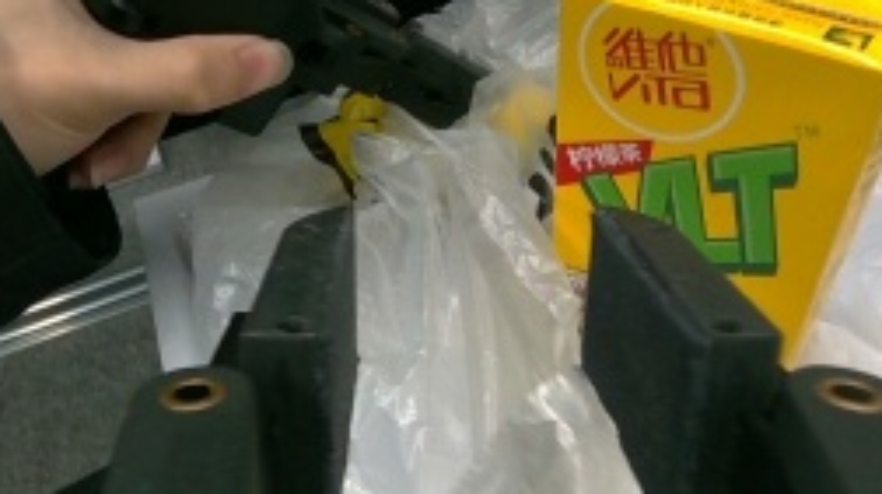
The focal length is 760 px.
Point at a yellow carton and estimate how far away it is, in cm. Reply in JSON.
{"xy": [747, 43], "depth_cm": 13.5}
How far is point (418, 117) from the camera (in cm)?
23.8
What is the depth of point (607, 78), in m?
0.159
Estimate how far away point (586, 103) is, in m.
0.166
